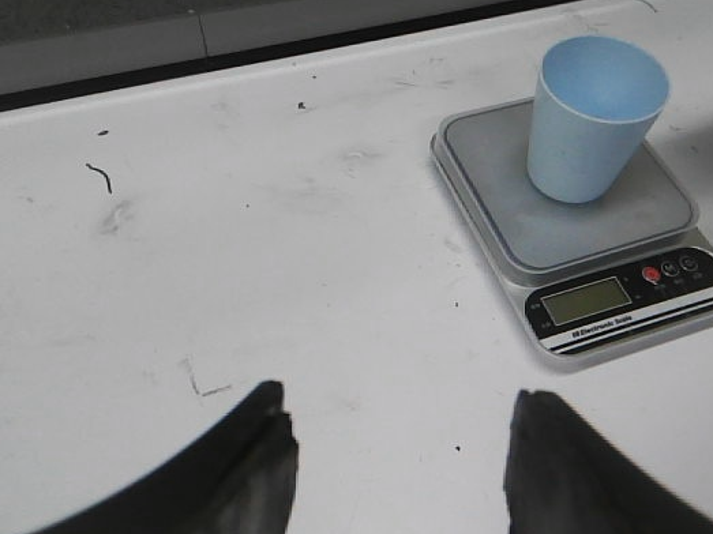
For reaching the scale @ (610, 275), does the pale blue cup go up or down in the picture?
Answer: down
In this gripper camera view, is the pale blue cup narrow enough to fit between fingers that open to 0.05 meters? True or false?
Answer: false
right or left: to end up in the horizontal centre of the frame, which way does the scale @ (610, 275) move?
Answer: left
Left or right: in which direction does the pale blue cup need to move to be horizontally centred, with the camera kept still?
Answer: left
